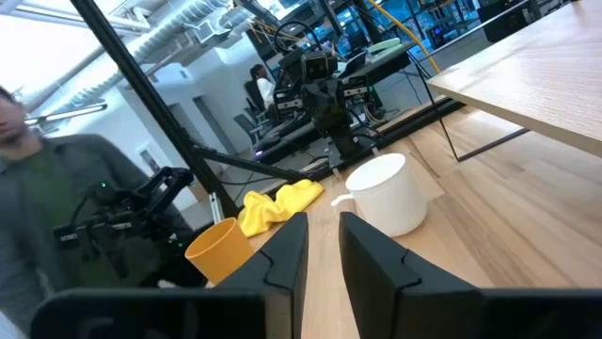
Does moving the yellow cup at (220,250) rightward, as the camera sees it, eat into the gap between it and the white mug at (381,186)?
yes
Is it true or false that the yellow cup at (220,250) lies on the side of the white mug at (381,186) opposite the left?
false
